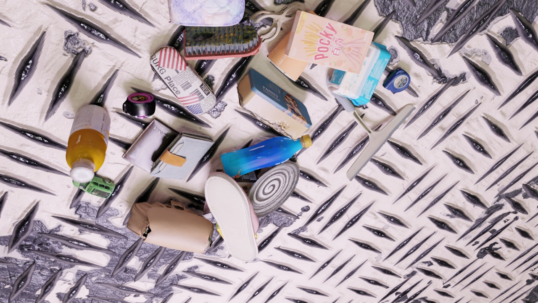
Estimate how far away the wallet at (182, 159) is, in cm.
86.4
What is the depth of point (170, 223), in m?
0.886
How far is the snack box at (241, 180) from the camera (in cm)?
97.0
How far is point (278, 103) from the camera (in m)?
0.792
